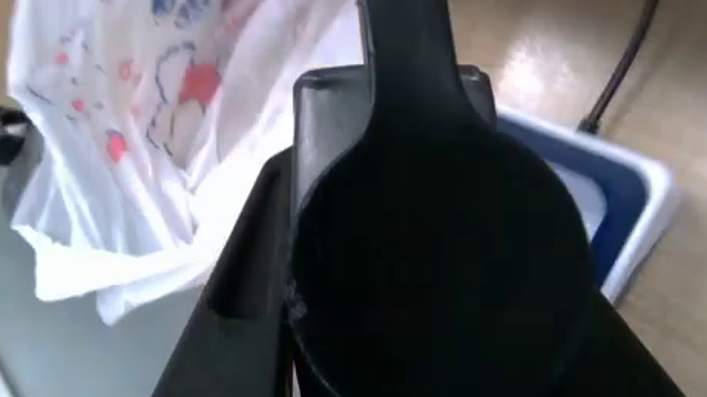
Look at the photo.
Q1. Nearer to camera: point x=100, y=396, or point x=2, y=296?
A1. Point x=100, y=396.

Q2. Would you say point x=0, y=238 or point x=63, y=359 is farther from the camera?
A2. Point x=0, y=238.

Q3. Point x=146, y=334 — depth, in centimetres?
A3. 156 centimeters.

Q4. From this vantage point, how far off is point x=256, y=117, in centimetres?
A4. 37 centimeters.

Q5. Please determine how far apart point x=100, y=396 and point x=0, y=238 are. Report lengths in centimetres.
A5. 105 centimeters.

